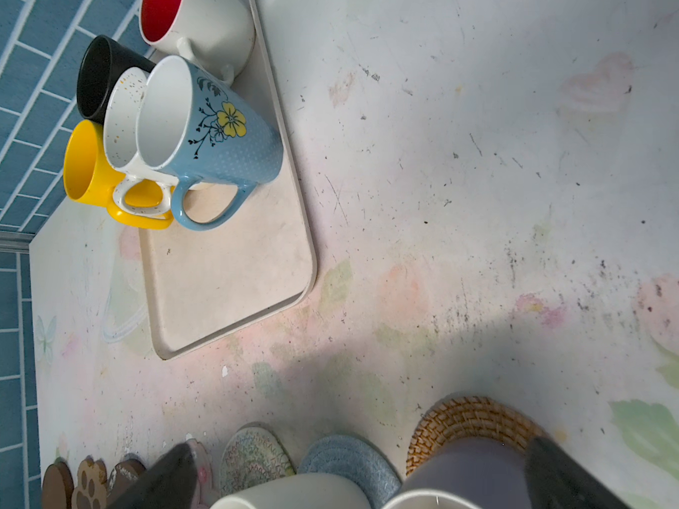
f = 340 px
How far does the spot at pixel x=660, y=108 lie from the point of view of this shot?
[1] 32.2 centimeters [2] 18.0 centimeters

[2] 18.0 centimeters

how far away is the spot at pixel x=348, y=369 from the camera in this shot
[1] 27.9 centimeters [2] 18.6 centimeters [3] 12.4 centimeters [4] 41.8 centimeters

[1] 27.9 centimeters

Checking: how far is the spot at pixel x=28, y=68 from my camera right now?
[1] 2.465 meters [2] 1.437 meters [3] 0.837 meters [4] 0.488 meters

[4] 0.488 meters

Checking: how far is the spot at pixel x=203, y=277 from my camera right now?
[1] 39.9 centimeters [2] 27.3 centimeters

[1] 39.9 centimeters

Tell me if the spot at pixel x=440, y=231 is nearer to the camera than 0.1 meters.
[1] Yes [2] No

[2] No

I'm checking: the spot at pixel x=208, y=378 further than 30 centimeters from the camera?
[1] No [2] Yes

[2] Yes

